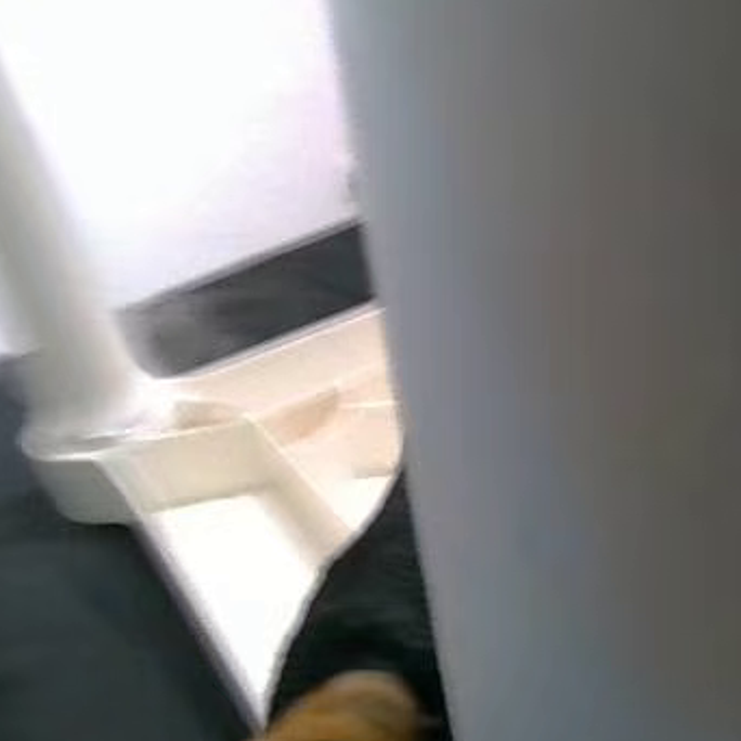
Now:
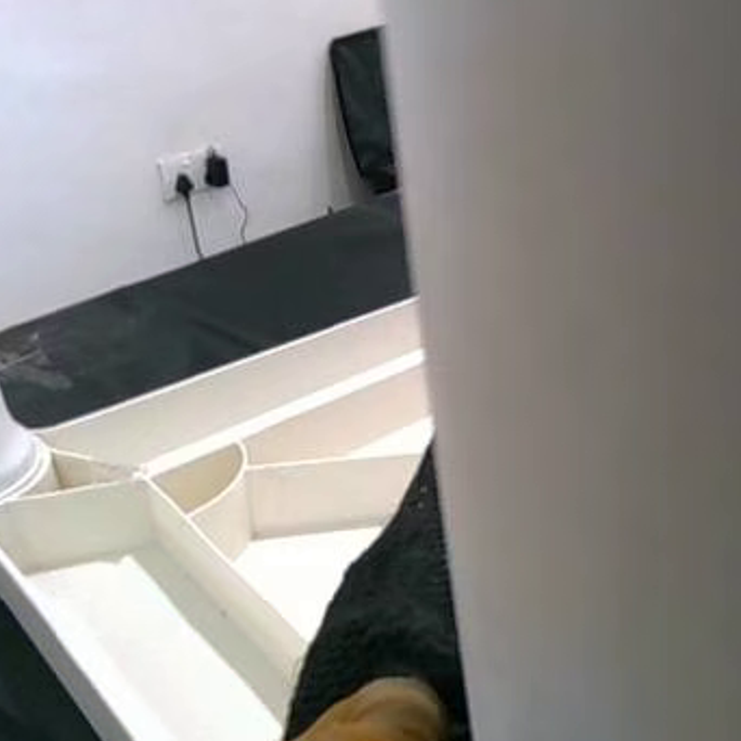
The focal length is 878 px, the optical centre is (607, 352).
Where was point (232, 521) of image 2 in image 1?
[334, 461]
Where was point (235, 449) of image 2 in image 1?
[334, 391]
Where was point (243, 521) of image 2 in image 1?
[344, 461]
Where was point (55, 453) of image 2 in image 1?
[178, 398]
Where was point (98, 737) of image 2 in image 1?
[204, 657]
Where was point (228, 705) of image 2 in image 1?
hidden
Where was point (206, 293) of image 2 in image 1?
[337, 257]
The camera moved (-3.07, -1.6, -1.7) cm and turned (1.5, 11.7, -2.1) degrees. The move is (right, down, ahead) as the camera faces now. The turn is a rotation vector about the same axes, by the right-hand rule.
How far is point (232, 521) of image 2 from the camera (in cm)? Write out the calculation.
In image 1: (334, 461)
Lens distortion: small
Corrected for the turn = (334, 461) rotated by (-1.5, -11.7, 2.1) degrees = (115, 481)
Shift in x = 115 - 232 = -117 px
Pixels from centre = 115 - 607 = -492 px
Depth = (focal length * move right - pixels from centre * move ahead) / shift = (878 * (-3.07) - (-492) * (-1.7)) / (-117) = (-2695.46 - 836.4) / (-117) = -3531.86 / (-117) = 30.2 cm
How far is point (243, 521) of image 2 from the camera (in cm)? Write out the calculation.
In image 1: (344, 461)
Lens distortion: small
Corrected for the turn = (344, 461) rotated by (-1.5, -11.7, 2.1) degrees = (127, 481)
Shift in x = 127 - 243 = -116 px
Pixels from centre = 127 - 607 = -480 px
Depth = (focal length * move right - pixels from centre * move ahead) / shift = (878 * (-3.07) - (-480) * (-1.7)) / (-116) = (-2695.46 - 816) / (-116) = -3511.46 / (-116) = 30.3 cm
